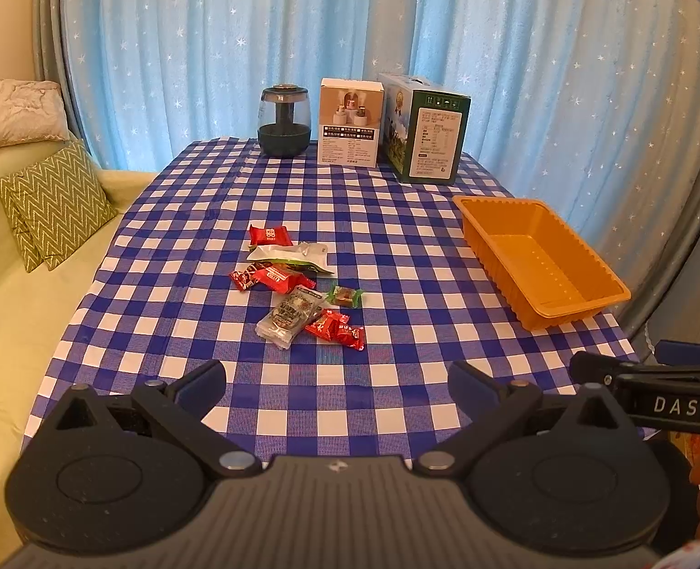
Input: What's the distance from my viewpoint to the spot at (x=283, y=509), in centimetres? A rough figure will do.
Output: 5
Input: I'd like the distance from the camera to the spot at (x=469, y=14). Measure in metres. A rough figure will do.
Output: 0.64
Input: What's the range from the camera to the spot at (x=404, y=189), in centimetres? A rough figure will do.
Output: 64
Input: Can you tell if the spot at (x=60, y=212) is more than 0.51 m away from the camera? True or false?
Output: True
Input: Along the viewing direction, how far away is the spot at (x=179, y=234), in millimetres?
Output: 486
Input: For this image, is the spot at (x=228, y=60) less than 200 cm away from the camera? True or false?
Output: True
